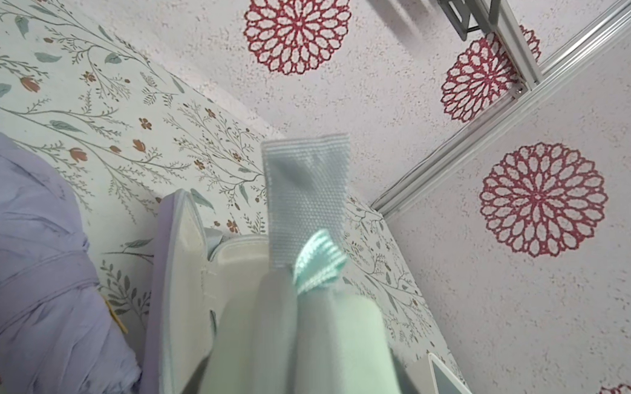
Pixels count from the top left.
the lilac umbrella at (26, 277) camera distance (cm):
20
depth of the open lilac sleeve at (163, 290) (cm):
26
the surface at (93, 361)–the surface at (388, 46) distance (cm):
60
